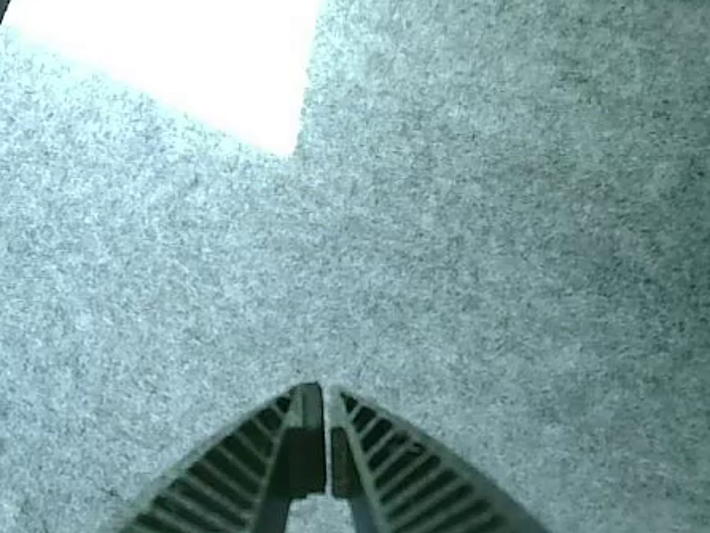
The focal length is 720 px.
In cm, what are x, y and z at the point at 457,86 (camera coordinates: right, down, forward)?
(3.8, -6.6, 26.9)

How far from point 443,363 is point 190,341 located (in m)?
0.099

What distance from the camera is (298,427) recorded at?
0.415ft

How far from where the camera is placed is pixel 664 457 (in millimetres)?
254

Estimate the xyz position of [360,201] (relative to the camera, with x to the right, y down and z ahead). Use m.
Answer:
(0.002, -0.025, 0.274)

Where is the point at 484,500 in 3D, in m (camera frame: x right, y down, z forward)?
(0.018, 0.032, 0.099)

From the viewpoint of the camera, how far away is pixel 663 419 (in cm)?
25.4

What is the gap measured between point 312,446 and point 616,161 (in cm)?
17.9

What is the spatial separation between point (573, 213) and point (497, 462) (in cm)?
9.4

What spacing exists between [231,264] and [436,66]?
0.109 m

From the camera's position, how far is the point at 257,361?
28.0cm

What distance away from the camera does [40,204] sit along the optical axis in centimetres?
29.7

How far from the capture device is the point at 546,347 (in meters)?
0.262

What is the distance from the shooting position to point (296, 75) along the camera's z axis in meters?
0.280

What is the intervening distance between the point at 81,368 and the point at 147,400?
0.030m

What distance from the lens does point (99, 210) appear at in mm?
293

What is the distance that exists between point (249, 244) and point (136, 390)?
0.074 metres

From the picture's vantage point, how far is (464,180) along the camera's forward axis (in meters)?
0.268
